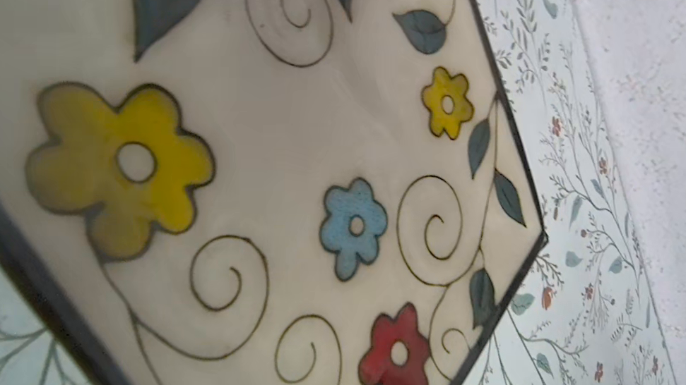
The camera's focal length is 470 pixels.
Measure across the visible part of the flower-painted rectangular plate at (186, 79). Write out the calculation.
Actual span ~ 21.8 cm
Edge pixels: (24, 293), (515, 130)
Span in pixels = sqrt((515 - 24)**2 + (293 - 130)**2) = 517 px
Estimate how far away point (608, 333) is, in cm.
44.3
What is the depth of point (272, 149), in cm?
16.9
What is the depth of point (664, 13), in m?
0.423
